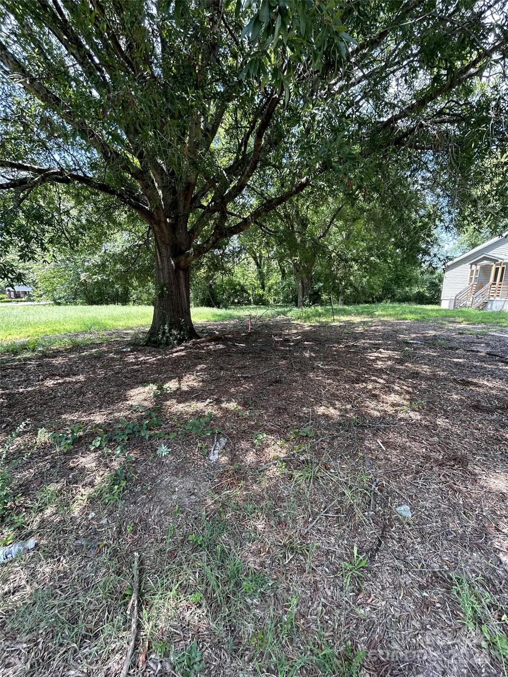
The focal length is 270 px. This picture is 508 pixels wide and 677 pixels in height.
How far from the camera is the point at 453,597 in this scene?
1.22 meters

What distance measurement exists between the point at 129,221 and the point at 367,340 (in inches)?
251

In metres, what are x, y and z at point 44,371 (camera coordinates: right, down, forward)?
(-2.98, 0.47, 3.84)

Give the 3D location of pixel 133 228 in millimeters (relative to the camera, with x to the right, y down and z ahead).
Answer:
(-3206, -2913, 7195)

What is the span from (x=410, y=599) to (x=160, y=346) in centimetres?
485

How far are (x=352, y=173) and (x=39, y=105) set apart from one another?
3.84 metres

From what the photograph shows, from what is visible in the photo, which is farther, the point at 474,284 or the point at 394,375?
the point at 474,284

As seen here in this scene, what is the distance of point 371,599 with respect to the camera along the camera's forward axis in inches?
48.6

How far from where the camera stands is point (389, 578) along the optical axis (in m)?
1.30

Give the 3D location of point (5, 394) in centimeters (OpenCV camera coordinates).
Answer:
(-278, 62, 302)

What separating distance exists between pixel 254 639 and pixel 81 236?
670 centimetres

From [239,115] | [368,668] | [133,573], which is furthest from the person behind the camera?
[239,115]

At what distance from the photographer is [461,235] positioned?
210 inches

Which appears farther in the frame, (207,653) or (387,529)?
(387,529)

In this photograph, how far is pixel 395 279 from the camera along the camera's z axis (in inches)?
973

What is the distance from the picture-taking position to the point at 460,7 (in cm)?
257

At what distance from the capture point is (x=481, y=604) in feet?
3.90

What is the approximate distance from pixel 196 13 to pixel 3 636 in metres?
4.27

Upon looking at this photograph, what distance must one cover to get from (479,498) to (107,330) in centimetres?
834

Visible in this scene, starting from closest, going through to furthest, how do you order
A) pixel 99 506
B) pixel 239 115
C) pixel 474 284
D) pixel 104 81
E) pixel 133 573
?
pixel 133 573 < pixel 99 506 < pixel 104 81 < pixel 239 115 < pixel 474 284

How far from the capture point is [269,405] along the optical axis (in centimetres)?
271

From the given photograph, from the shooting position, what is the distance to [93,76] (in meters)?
2.40
